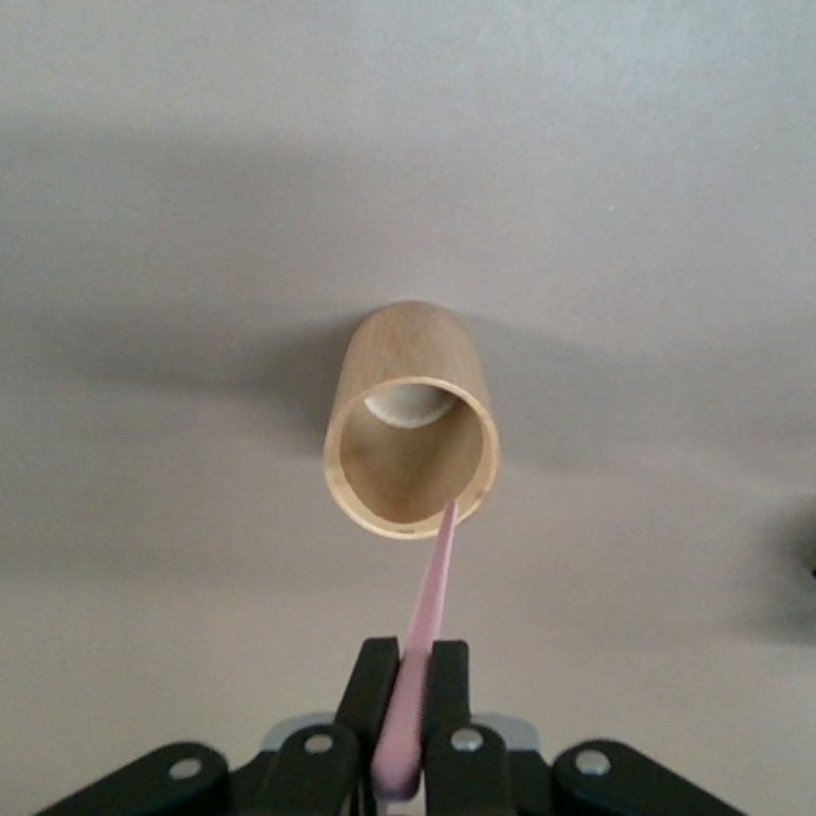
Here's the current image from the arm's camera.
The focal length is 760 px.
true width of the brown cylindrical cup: 7 centimeters
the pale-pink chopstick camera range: 12 centimeters
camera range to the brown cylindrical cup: 44 centimeters
